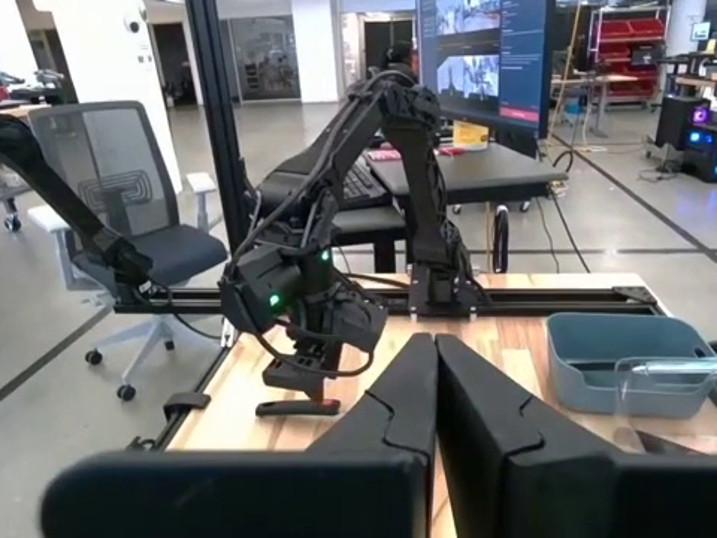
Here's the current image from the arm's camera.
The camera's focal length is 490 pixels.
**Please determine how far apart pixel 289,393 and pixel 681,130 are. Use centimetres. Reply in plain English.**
Pixel 681,130 lies at a distance from pixel 289,393 of about 541.5 centimetres.

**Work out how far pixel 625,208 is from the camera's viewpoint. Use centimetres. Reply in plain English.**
Pixel 625,208 sits 388.5 centimetres from the camera.

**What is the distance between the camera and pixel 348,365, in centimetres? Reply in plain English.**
In camera coordinates, pixel 348,365 has a depth of 77.4 centimetres.

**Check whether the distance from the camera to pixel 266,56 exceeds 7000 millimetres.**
No.

